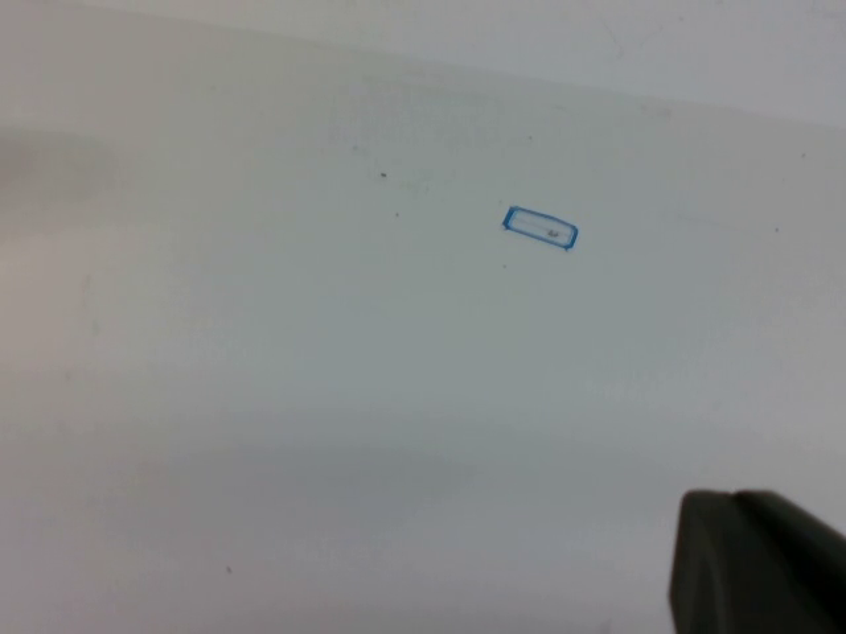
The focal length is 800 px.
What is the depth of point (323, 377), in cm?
31.5
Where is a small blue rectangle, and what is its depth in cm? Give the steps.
Position in the image: (545, 227)
Endpoints: (507, 214), (575, 239)
Size in the image = √((575 - 507)² + (239 - 214)²) = 72 px
Actual size ≈ 3.8 cm
Distance = focal length · actual size / size in the image = 800 · 3.8 / 72 = 42.2 cm
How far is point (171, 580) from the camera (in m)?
0.246
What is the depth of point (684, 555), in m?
0.112
